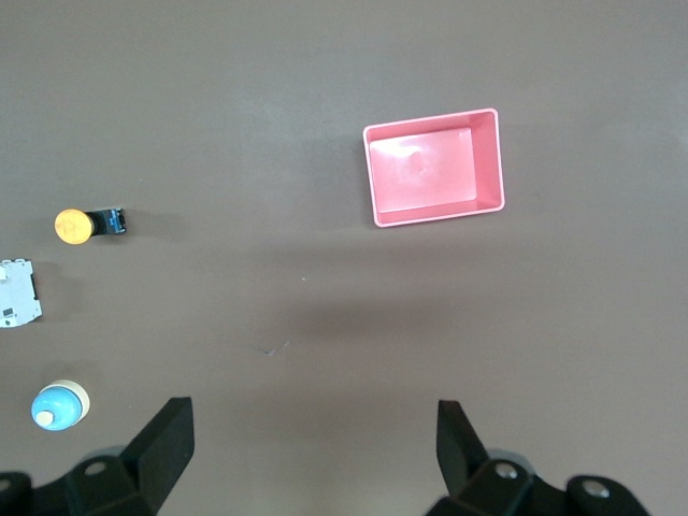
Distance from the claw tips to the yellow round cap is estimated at 41.6 cm.
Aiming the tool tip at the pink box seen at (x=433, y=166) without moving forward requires 12.2 cm to the right and 13.4 cm up.
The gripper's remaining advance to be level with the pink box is 36.8 cm.
